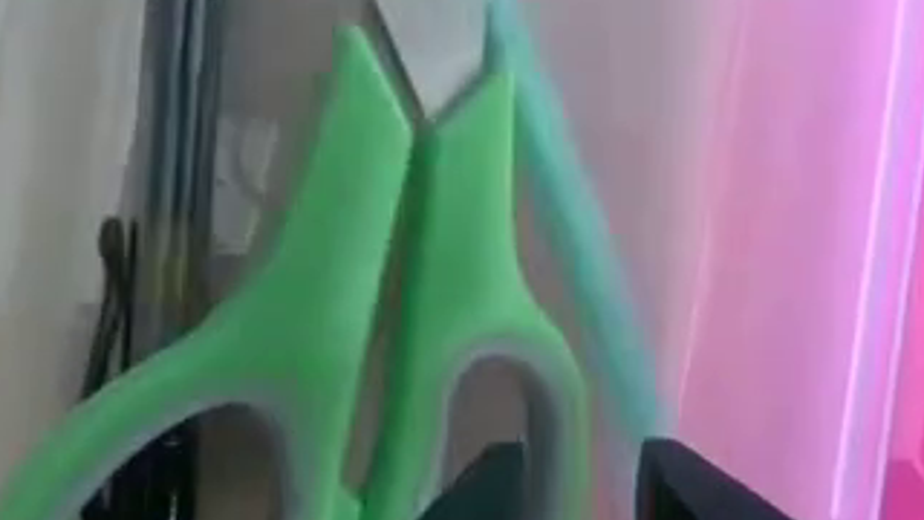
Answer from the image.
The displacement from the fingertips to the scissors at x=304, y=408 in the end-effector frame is 3.3 centimetres left, 0.6 centimetres up and 0.5 centimetres forward.
